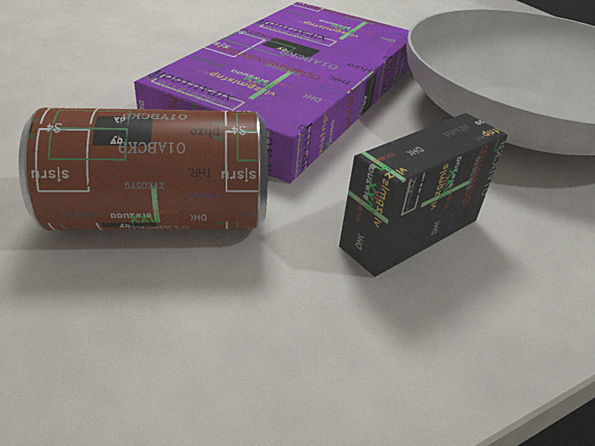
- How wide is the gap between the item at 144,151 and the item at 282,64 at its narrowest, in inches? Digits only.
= 0.6
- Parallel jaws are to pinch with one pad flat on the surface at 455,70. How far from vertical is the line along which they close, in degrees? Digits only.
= 28
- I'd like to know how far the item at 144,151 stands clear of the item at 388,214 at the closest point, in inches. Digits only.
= 1.7
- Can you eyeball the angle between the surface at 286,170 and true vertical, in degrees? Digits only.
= 0
